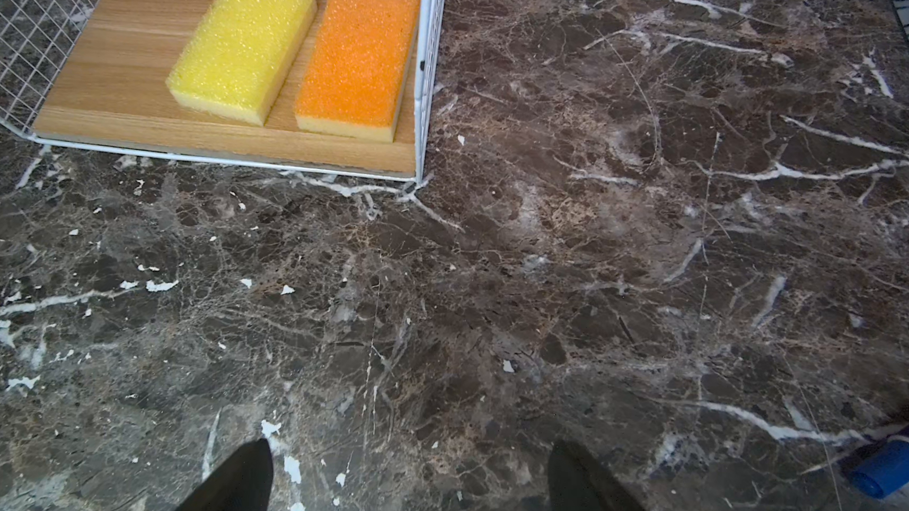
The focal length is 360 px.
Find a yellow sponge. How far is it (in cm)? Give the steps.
Pixel: (226, 78)
Edge pixels: (199, 24), (289, 66)
Size in pixels = sqrt((289 - 199)^2 + (66 - 24)^2) = 99 px
Physical size ≈ 7.3 cm
Depth = focal length * physical size / size in pixels = 360 * 7.3 / 99 = 26.5 cm
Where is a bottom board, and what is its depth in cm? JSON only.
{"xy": [109, 105], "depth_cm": 27.2}
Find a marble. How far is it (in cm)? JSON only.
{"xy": [639, 281], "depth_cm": 23.7}
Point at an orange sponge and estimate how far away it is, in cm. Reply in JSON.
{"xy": [353, 85], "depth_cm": 25.0}
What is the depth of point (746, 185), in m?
0.259
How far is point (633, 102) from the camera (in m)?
0.283
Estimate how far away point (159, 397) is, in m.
0.219
